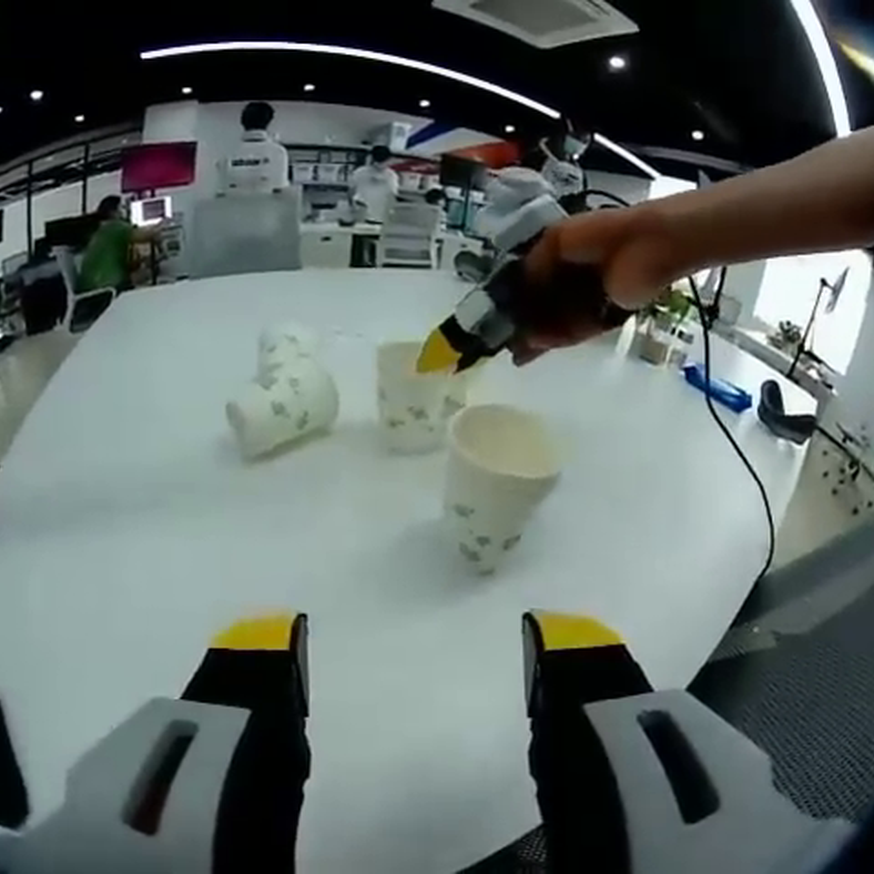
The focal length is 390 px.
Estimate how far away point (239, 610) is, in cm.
20.6
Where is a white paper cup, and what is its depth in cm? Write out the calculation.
Pixel: (292, 405)
Endpoints: (269, 374), (296, 438)
Size in pixels = √((296 - 269)² + (438 - 374)²) = 69 px
True size ≈ 6.0 cm
Distance from the camera = focal length × true size / size in pixels = 390 × 6.0 / 69 = 33.9 cm
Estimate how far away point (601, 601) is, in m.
0.24
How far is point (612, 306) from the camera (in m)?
0.25
